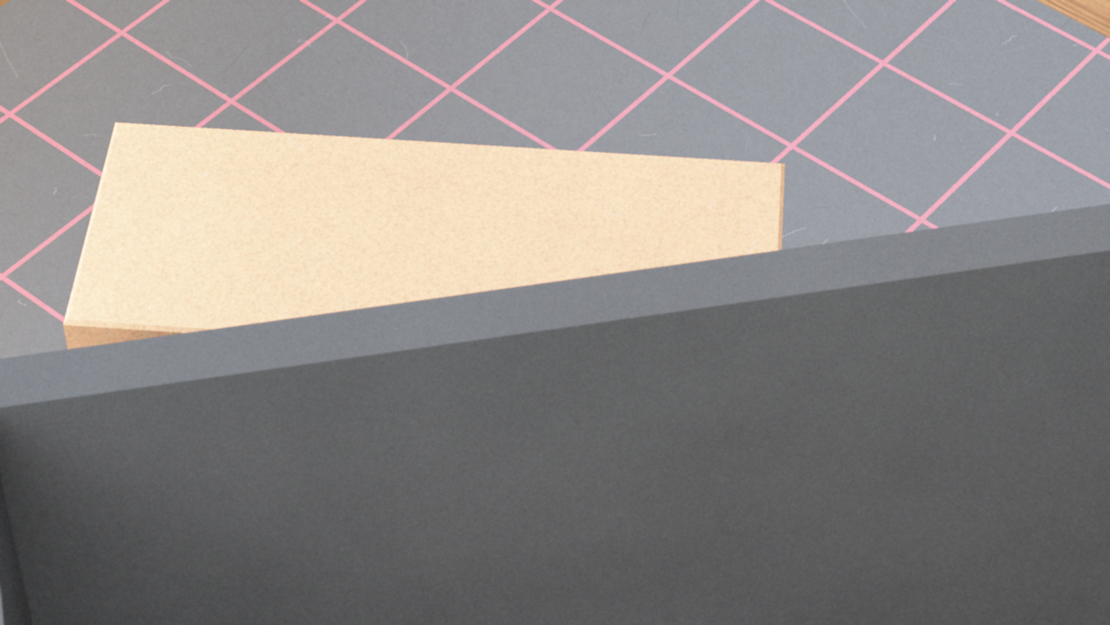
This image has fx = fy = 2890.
**If I'm looking through this camera, how far away is pixel x=167, y=254? [centimeters] No need to be exact. Number only.**
60

**How far is it from pixel x=94, y=163 over to pixel x=167, y=254? [centimeters] No need to be exact. Number only.**
15

**Next: pixel x=425, y=252 or pixel x=929, y=379, which is closer to the camera?**
pixel x=929, y=379

**what is distance of pixel x=899, y=243 to the camera
[centimeters] No need to be exact. Number only.**
42

